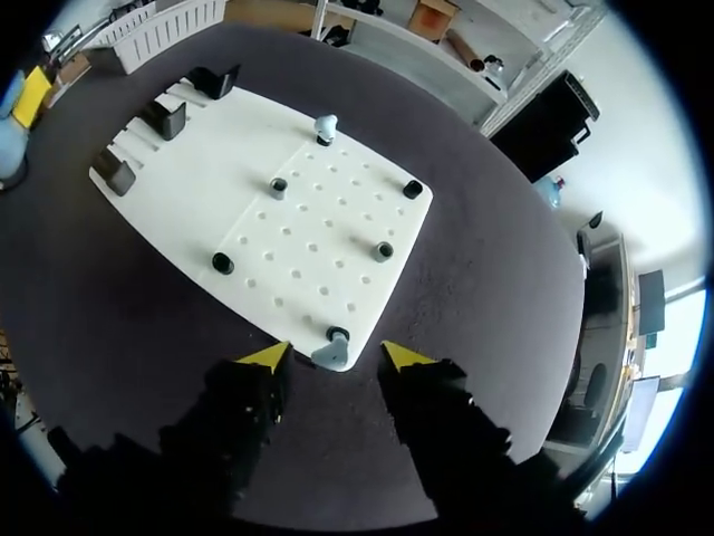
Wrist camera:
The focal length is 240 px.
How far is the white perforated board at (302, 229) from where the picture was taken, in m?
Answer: That's 0.153 meters.
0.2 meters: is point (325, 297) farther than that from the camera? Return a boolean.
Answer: false
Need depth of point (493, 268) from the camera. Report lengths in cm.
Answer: Somewhere near 19.6 centimeters.
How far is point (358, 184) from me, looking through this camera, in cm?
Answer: Somewhere near 17.1 centimeters.
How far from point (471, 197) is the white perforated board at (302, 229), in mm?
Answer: Around 174 millimeters, point to point.
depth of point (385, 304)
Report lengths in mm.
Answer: I'd estimate 161 millimeters.
